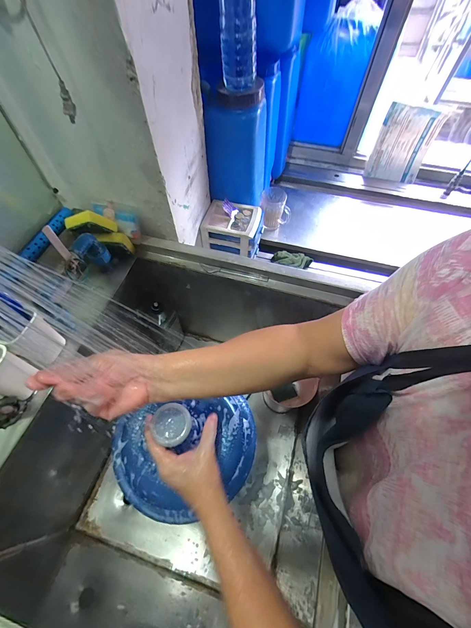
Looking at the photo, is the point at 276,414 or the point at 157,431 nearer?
the point at 157,431

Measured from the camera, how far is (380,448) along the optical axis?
26.0 centimetres

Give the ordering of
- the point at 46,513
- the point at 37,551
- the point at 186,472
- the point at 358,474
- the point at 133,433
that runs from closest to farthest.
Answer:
the point at 358,474, the point at 186,472, the point at 133,433, the point at 37,551, the point at 46,513

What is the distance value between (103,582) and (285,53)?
4.971ft

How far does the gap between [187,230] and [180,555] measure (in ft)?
2.727

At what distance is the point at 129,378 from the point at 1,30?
540 mm

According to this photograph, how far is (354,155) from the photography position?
1.246 metres

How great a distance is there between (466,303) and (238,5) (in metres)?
0.681

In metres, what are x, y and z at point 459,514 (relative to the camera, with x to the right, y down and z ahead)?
(0.135, 0.121, 0.162)

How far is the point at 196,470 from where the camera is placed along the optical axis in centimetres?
36.1

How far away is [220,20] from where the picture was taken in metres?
0.542

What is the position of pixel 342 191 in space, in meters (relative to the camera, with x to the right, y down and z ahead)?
(0.462, -0.529, 1.157)

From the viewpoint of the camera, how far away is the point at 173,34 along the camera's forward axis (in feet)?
1.496

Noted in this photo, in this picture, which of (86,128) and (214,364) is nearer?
(214,364)

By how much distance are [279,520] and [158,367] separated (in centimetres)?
64.6

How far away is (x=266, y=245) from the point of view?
3.327 feet

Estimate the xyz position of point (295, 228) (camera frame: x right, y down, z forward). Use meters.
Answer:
(0.230, -0.326, 1.026)

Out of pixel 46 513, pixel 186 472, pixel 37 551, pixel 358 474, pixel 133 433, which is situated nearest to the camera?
pixel 358 474

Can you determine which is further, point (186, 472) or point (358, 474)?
point (186, 472)

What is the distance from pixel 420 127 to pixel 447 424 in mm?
1444

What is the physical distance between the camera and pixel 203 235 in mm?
823

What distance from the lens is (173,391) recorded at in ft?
1.066

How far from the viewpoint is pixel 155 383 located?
31.9cm
